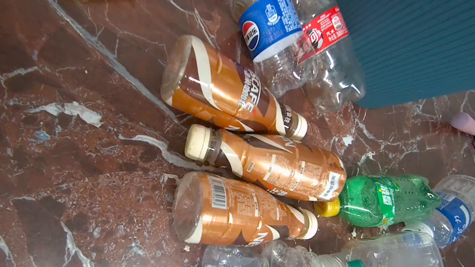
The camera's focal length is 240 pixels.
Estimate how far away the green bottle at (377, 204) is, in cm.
27.4
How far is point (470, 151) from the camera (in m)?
0.47
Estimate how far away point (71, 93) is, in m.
0.21
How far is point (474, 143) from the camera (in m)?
0.47
